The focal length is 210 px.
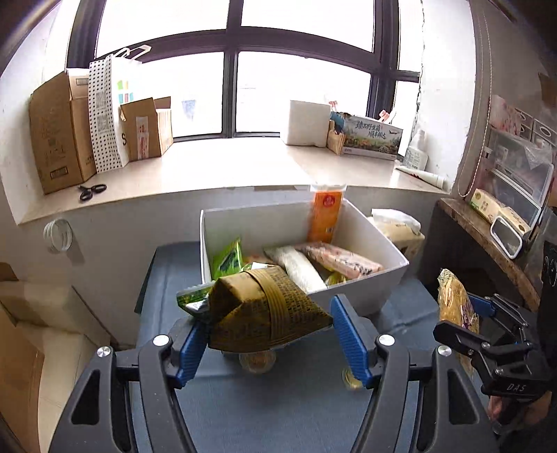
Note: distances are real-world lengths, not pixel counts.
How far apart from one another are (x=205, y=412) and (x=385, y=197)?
60.6 centimetres

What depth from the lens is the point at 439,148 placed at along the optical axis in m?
0.572

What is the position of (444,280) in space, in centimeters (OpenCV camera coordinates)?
(15.9, 3.6, 15.1)

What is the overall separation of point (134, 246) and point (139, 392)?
34.7 centimetres

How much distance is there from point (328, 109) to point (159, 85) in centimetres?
71.9

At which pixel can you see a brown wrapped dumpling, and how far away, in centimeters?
[265,310], 8.9 centimeters

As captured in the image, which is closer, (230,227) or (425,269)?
(230,227)

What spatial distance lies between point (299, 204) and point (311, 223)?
52mm

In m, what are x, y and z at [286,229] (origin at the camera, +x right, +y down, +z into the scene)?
(0.024, -0.023, 0.427)

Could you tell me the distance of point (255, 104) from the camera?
0.807 metres

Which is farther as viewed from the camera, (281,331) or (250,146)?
(250,146)

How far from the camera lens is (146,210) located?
0.399 metres

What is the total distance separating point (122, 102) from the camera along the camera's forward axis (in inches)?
18.66

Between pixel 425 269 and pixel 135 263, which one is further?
pixel 425 269

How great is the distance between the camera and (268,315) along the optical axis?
0.294 feet

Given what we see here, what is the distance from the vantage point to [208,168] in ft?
1.669

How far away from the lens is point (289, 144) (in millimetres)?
757

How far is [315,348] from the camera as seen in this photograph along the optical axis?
11.59 inches
